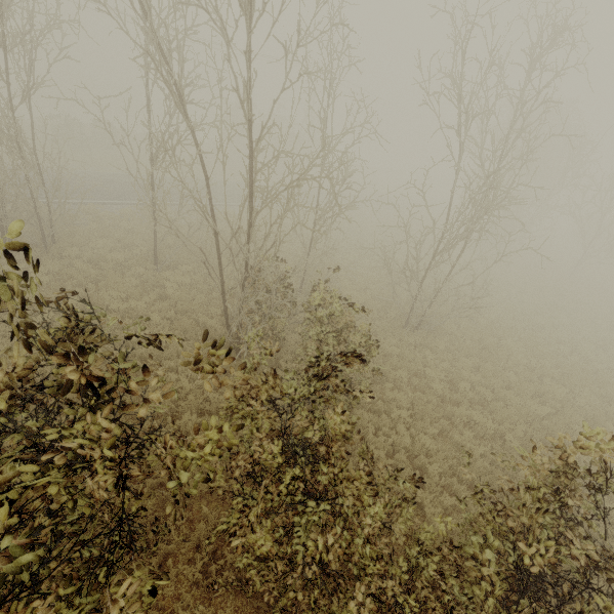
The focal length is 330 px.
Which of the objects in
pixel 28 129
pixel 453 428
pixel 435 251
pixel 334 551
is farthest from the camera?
pixel 28 129

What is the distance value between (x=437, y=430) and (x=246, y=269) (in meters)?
7.08

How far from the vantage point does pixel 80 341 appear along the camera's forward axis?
286 centimetres

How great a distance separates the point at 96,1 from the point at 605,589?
17002mm

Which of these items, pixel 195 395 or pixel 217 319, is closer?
pixel 195 395

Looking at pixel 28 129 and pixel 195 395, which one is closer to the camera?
pixel 195 395

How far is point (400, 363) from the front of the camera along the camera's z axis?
11.4 meters

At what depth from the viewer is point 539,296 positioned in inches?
843

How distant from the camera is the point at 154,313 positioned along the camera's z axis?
11002mm

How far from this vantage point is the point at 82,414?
8.82ft

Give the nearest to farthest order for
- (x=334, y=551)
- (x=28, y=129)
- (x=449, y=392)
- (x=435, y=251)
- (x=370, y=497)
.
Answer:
(x=334, y=551), (x=370, y=497), (x=449, y=392), (x=435, y=251), (x=28, y=129)

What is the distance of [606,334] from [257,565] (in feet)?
71.4

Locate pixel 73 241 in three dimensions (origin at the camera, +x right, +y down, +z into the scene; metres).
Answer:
(-10.11, -2.83, 14.55)

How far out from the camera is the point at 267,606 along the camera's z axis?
18.3 feet

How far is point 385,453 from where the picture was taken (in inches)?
341

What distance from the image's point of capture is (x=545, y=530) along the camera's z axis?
136 inches

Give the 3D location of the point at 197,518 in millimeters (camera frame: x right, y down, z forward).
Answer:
(-2178, 4214, 6541)

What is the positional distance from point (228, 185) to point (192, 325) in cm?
2179

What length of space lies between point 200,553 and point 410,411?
20.1 feet

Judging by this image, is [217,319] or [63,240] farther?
[63,240]

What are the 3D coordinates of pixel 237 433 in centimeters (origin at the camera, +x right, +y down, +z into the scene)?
(-177, 323, 840)

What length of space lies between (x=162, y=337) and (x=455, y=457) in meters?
8.94
